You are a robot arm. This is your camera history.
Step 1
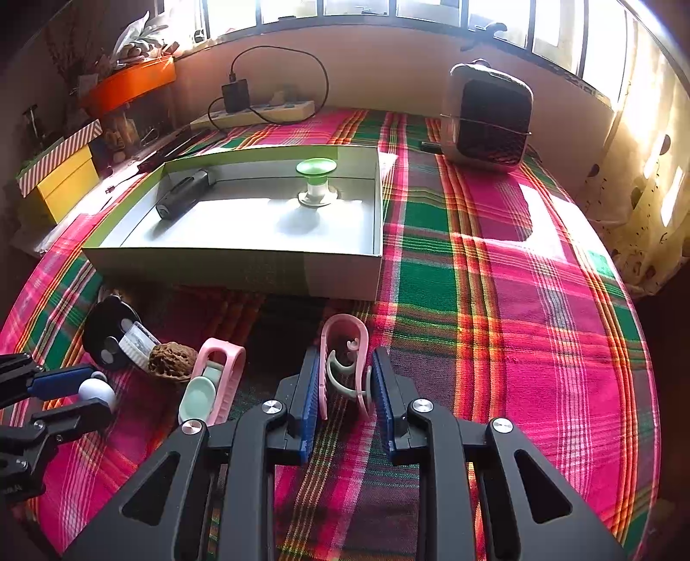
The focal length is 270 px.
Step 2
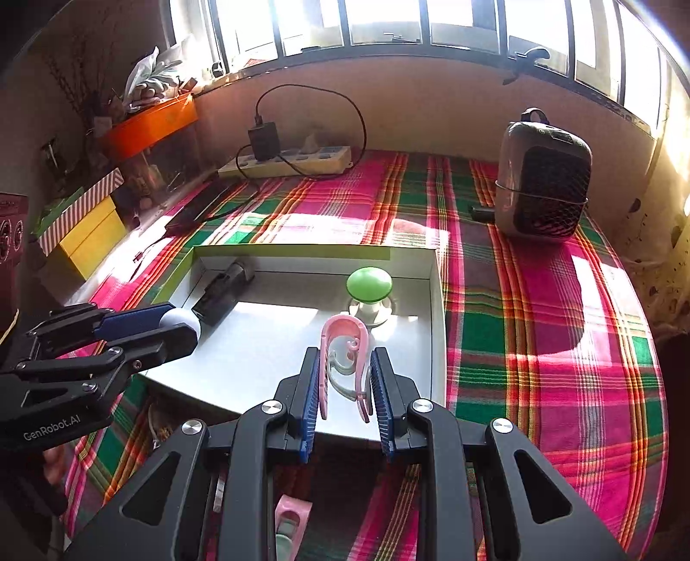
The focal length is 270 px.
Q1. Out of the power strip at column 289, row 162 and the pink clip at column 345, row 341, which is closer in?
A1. pink clip

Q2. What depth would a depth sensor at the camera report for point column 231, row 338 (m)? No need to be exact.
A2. 0.21

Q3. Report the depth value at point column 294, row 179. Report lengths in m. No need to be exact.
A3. 0.41

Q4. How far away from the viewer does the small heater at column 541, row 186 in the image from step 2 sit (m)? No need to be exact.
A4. 0.19

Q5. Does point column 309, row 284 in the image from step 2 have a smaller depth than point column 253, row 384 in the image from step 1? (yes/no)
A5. no

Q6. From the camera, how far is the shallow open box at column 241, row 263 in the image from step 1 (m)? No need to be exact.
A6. 0.14

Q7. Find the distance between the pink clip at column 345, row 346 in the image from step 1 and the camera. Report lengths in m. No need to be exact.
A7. 0.13

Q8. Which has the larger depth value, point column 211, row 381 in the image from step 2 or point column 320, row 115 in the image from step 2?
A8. point column 320, row 115 in the image from step 2

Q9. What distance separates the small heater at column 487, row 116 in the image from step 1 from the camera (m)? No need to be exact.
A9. 0.22

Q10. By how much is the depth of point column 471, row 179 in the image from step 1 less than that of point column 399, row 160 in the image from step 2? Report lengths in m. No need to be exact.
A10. 0.17

